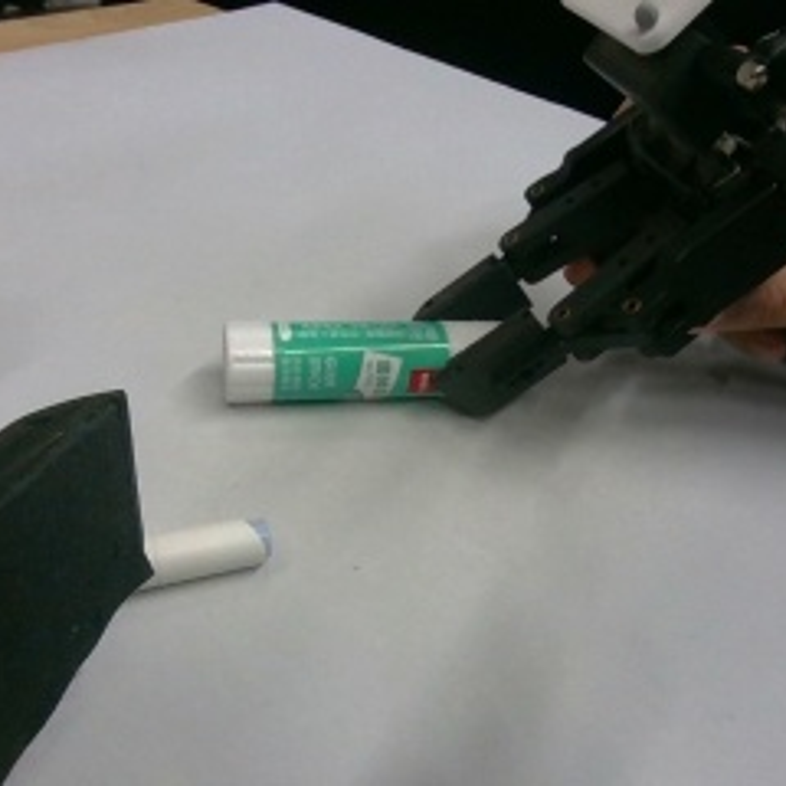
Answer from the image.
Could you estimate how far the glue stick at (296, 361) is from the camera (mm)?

Roughly 217 millimeters from the viewpoint.

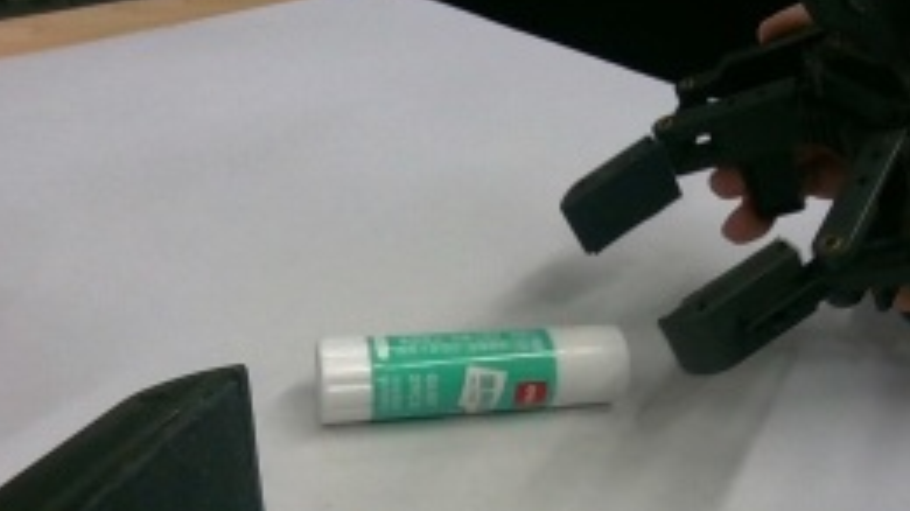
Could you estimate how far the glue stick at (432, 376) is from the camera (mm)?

Roughly 225 millimeters from the viewpoint.

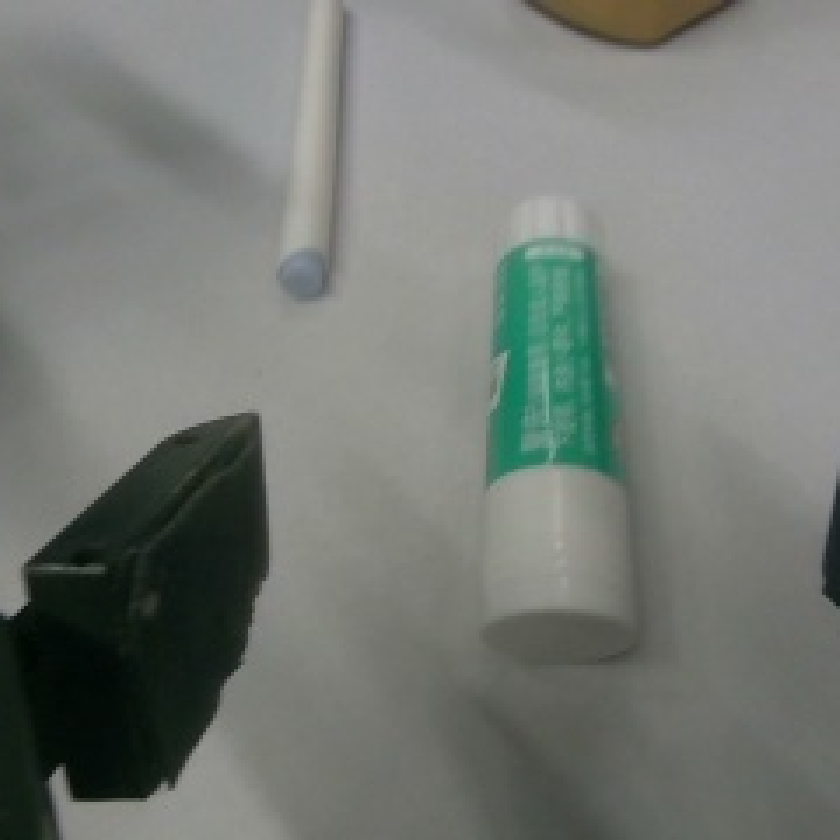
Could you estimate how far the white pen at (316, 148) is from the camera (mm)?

Roughly 213 millimeters from the viewpoint.

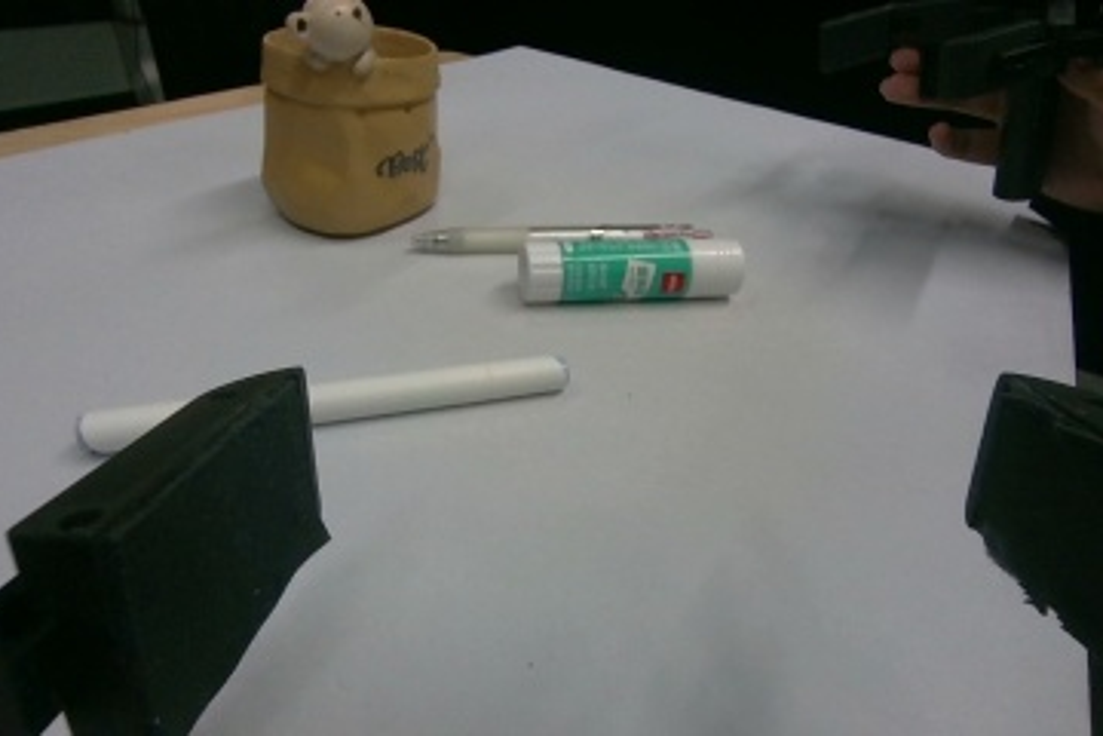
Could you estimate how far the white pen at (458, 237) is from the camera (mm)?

Roughly 310 millimeters from the viewpoint.

